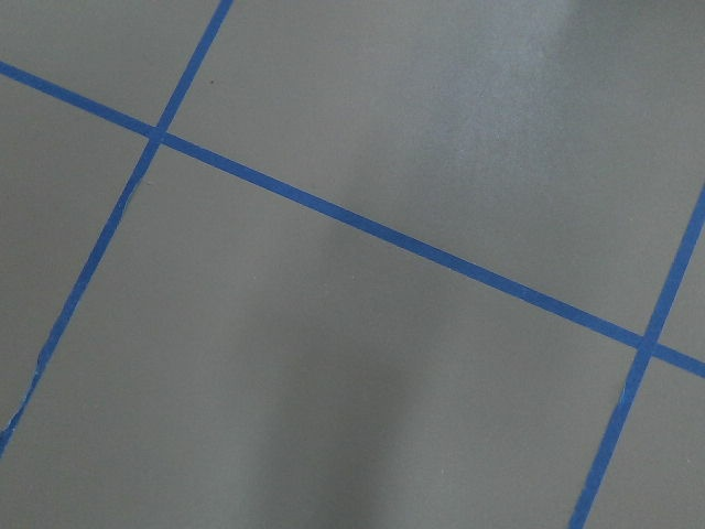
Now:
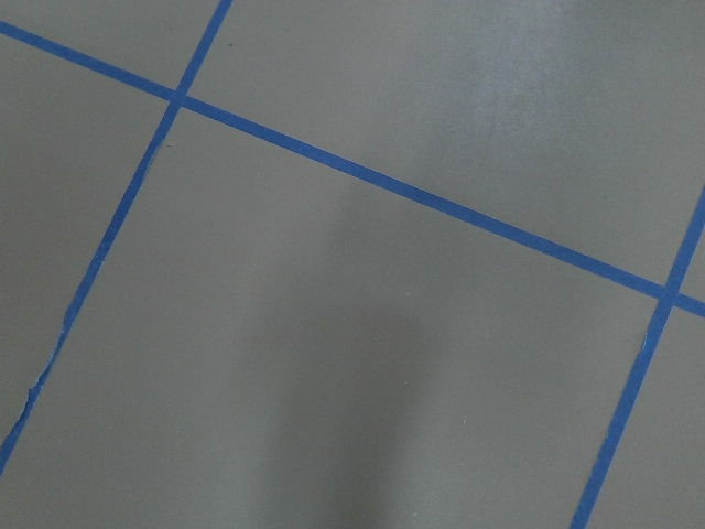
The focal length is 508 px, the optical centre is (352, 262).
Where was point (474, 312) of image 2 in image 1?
[453, 359]
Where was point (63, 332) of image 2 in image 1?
[36, 372]
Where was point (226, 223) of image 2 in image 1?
[204, 263]
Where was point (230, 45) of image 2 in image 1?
[212, 82]
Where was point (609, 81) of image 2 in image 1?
[591, 127]
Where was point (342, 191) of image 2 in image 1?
[322, 233]
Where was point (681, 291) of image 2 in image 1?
[659, 341]
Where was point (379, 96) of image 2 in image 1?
[361, 138]
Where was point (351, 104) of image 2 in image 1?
[333, 145]
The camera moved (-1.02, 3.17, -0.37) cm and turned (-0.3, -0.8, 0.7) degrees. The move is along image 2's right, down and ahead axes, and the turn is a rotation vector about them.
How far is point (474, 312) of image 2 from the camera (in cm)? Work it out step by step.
Same point in image 1: (453, 359)
Lens distortion: small
Corrected for the turn = (453, 359) rotated by (0.3, 0.8, -0.7) degrees = (461, 355)
Shift in y = 355 - 312 = 43 px
Pixels from centre = 355 - 262 = 93 px
Depth = (focal length × move down - pixels from centre × move ahead) / shift = (508 × 3.17 - 93 × (-0.37)) / 43 = (1610.36 - (-34.41)) / 43 = 1644.77 / 43 = 38.3 cm
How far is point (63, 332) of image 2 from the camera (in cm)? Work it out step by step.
Same point in image 1: (36, 372)
Lens distortion: small
Corrected for the turn = (36, 372) rotated by (0.3, 0.8, -0.7) degrees = (47, 372)
Shift in y = 372 - 332 = 40 px
Pixels from centre = 372 - 262 = 110 px
Depth = (focal length × move down - pixels from centre × move ahead) / shift = (508 × 3.17 - 110 × (-0.37)) / 40 = (1610.36 - (-40.7)) / 40 = 1651.06 / 40 = 41.3 cm
